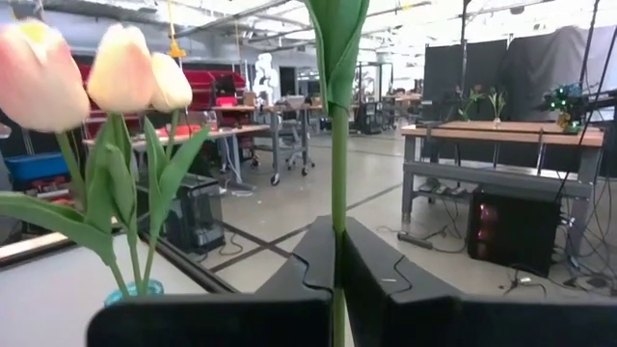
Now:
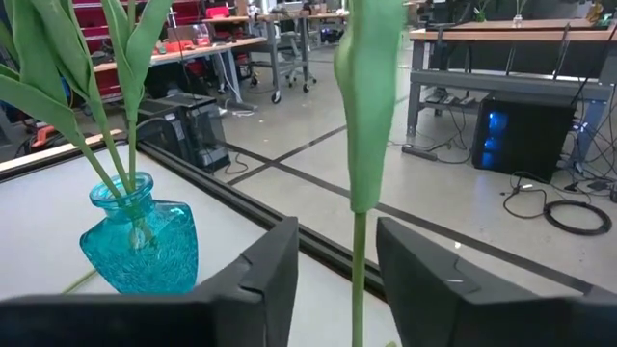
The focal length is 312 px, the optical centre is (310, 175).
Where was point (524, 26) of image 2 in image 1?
[504, 128]
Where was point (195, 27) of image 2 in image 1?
[205, 113]
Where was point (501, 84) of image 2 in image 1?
[489, 177]
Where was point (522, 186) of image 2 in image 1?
[520, 279]
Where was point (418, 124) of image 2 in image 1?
[413, 212]
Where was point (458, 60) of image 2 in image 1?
[447, 154]
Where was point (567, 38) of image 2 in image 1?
[542, 140]
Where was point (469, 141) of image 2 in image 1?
[463, 230]
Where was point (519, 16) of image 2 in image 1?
[498, 119]
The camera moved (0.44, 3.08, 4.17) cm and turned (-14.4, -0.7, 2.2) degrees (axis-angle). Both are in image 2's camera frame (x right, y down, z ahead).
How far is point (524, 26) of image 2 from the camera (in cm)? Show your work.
Match in image 1: (504, 128)
Lens distortion: small
Corrected for the turn = (504, 128) rotated by (14.4, 0.7, -2.2) degrees = (521, 34)
Disparity in y = 34 − 26 = 8 px, too small to triangulate
Estimated depth ≈ 183.2 cm
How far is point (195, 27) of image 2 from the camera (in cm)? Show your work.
Match in image 1: (205, 113)
Lens distortion: small
Corrected for the turn = (205, 113) rotated by (14.4, 0.7, -2.2) degrees = (196, 30)
Disparity in y = 30 − 27 = 3 px, too small to triangulate
Estimated depth ≈ 311.6 cm
